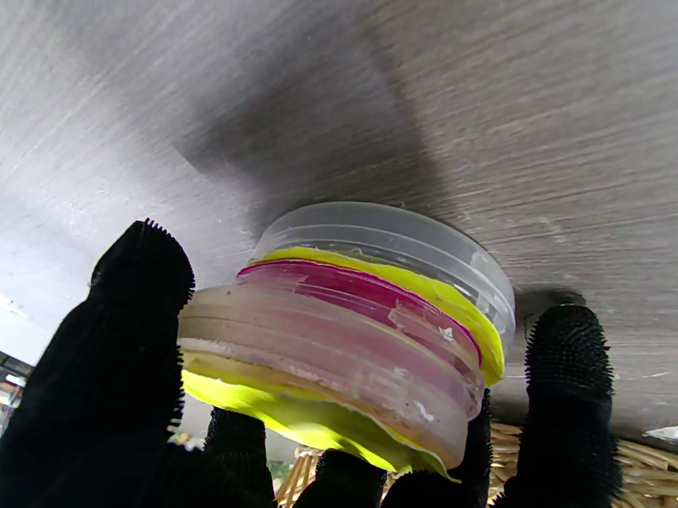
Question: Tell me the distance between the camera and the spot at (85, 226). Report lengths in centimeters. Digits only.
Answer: 17.0

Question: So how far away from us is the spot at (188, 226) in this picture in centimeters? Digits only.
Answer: 14.2

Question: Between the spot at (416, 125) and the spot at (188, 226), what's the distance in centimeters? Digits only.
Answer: 9.5

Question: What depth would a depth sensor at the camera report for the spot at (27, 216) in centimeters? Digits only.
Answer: 17.9

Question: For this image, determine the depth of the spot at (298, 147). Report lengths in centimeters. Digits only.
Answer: 9.7

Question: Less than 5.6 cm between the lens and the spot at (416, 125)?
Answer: No.

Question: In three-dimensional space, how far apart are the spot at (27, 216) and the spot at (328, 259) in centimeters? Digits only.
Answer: 17.2

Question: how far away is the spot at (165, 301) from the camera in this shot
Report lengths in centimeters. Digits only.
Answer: 7.1

